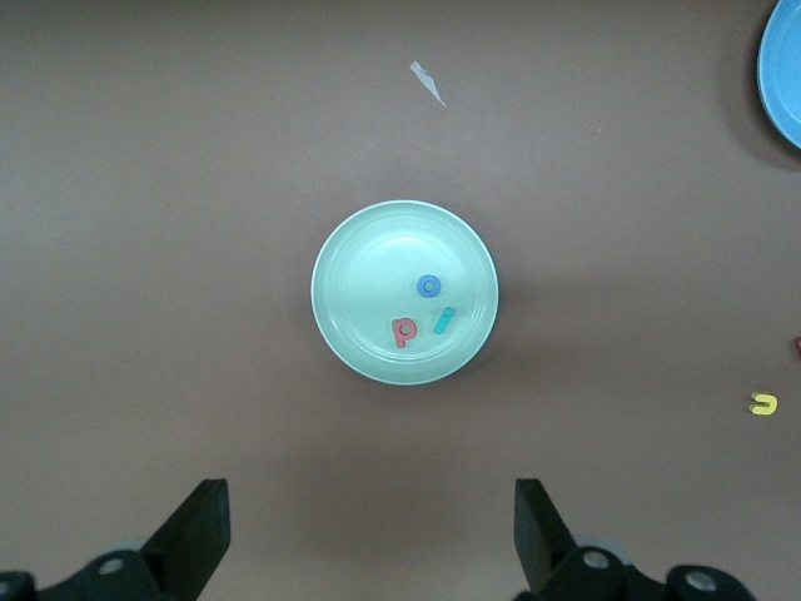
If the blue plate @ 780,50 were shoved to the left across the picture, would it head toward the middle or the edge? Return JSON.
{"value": "the middle"}
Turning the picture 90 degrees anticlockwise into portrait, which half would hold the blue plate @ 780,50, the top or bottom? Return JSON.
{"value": "top"}
